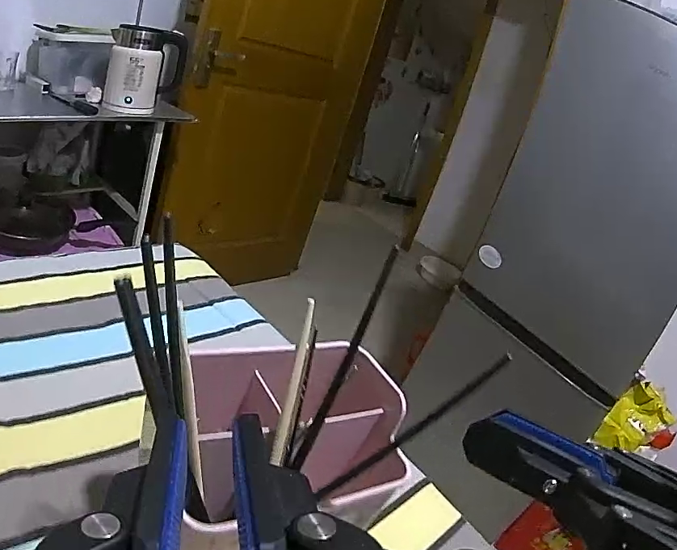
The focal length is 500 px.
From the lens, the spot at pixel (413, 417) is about 1.317 metres away.
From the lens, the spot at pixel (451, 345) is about 1.222 metres away.
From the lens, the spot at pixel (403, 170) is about 4.110 metres away.
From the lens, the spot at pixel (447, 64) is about 3.723 metres away.
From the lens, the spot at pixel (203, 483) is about 0.245 metres away.
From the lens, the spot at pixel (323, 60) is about 1.752 metres away.
